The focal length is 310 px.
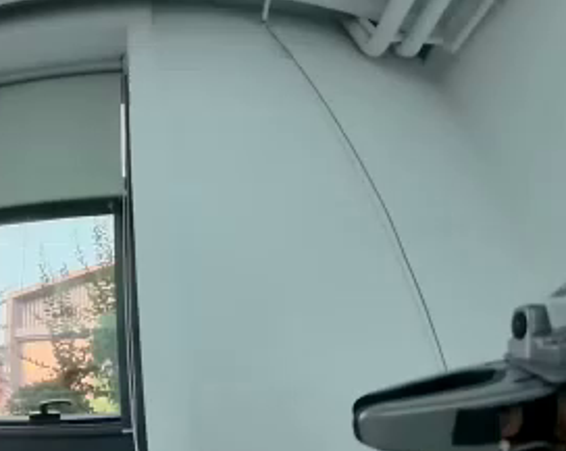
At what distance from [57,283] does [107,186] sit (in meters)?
0.398

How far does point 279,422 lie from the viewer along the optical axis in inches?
23.53

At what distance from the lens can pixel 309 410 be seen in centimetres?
63.7

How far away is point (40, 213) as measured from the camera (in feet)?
2.872

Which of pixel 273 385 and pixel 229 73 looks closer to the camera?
pixel 273 385

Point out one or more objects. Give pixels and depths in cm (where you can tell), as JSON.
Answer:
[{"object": "thin cord", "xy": [134, 410]}, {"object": "pale blind", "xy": [40, 136], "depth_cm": 95.2}]

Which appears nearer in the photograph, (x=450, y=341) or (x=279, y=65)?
(x=450, y=341)

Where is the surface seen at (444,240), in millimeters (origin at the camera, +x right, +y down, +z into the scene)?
(540, 29, 1089)

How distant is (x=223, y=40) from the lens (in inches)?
48.38

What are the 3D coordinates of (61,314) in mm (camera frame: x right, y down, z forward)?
(-753, 283, 866)

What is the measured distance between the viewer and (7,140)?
897 mm

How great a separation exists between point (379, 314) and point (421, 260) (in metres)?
0.261

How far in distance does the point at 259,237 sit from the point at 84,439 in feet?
2.412

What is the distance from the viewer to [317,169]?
1003 millimetres

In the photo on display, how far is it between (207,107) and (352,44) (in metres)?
0.987

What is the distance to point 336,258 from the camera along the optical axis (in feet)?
2.832

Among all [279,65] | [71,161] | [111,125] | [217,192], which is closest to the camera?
[217,192]

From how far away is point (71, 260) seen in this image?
3.093ft
